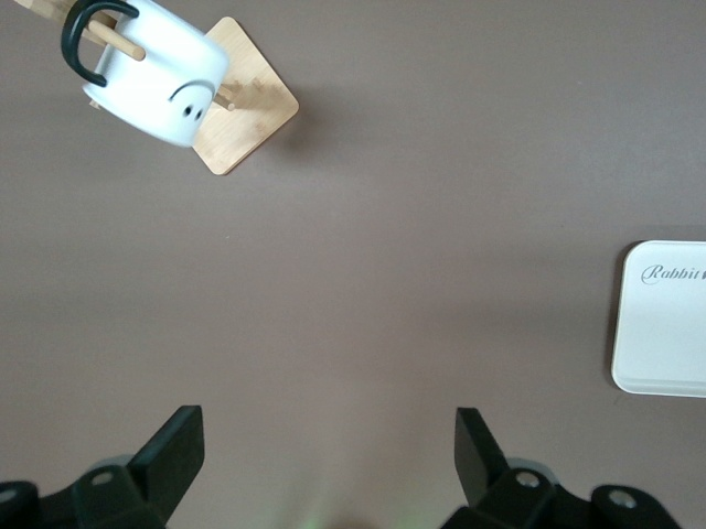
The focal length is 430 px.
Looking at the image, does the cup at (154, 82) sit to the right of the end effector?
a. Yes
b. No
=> b
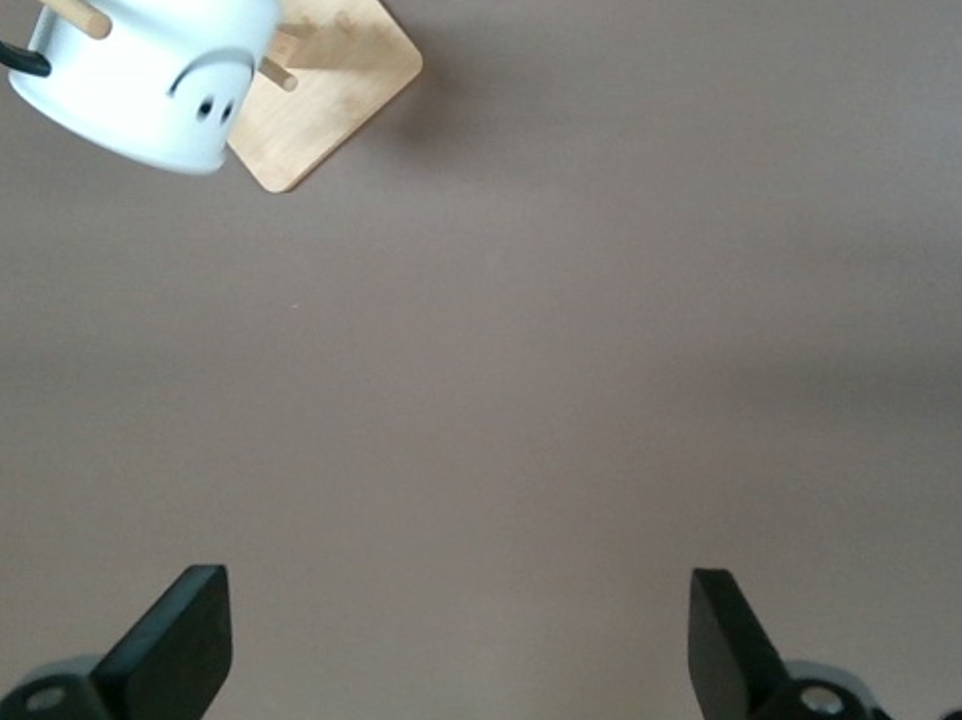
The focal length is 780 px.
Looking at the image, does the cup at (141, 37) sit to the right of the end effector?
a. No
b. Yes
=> a
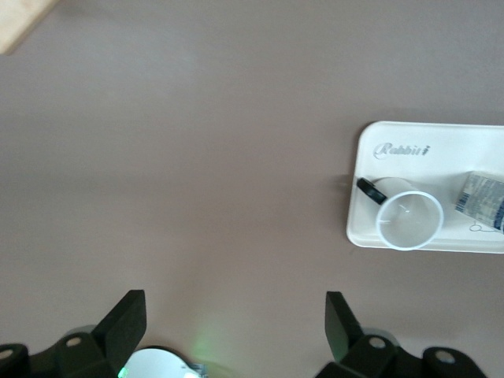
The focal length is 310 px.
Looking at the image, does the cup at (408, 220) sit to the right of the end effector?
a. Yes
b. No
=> a
